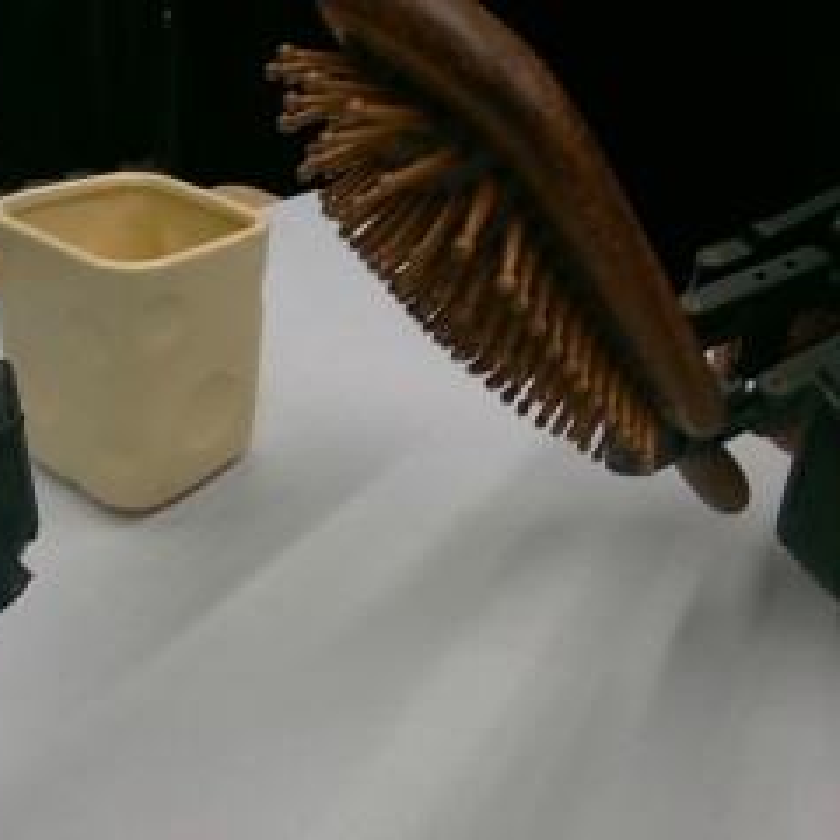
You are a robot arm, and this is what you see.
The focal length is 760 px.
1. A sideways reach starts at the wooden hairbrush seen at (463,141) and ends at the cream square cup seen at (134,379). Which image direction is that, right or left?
Left
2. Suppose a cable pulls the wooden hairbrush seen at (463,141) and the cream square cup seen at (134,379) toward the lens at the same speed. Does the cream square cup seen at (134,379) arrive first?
No
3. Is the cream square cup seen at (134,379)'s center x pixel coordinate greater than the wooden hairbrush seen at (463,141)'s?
No
